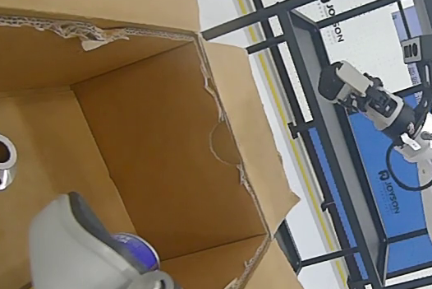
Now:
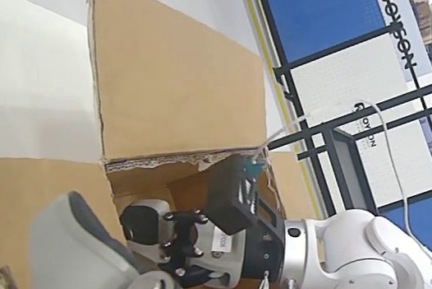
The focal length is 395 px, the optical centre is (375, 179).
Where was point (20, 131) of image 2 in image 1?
out of view
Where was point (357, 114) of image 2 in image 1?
out of view
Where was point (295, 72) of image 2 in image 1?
out of view
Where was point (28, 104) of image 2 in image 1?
out of view
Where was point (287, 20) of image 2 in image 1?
out of view
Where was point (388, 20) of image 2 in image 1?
out of view
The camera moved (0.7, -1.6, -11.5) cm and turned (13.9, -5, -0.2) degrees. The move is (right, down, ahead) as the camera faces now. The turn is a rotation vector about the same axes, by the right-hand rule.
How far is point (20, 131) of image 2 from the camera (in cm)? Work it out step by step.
Match in image 1: out of view, so can't triangulate
Estimated depth ~ 37.0 cm
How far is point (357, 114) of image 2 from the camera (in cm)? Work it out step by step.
Match in image 1: out of view, so can't triangulate
Estimated depth ~ 109.7 cm
